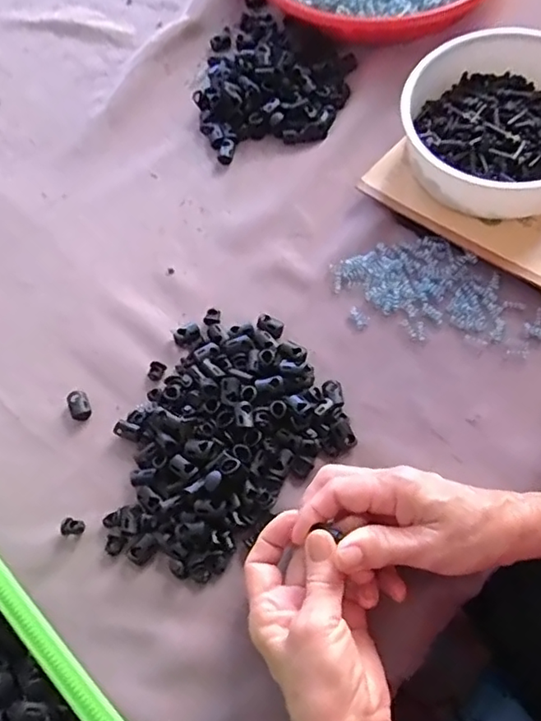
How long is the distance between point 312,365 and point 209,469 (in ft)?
0.370

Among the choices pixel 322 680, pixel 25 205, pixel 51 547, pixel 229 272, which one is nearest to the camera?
pixel 322 680

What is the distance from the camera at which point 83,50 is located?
62.7cm

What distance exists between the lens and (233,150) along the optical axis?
53.2 cm

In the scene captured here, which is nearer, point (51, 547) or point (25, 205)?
point (51, 547)

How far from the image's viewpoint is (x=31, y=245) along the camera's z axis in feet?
1.646

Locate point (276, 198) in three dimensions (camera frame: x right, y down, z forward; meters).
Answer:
(0.007, -0.135, 0.505)

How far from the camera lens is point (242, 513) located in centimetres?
36.7

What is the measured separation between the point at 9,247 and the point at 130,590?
0.306m

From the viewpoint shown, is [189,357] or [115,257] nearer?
[189,357]

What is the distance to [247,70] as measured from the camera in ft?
1.792

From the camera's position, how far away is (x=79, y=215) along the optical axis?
0.515 metres

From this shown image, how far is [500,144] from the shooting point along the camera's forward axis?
0.467 m

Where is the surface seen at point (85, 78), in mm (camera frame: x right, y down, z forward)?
(-177, -271, 608)

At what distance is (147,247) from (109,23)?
0.970 ft

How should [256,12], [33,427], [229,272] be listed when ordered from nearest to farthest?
[33,427]
[229,272]
[256,12]

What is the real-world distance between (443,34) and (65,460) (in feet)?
1.658

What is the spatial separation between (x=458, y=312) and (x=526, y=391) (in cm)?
7.9

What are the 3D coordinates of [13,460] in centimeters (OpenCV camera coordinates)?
(-18.0, 7.3, 41.2)

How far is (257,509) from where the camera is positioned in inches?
14.42

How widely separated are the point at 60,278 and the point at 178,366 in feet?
0.437

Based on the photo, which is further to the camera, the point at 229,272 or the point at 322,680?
the point at 229,272

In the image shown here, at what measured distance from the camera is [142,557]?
361mm
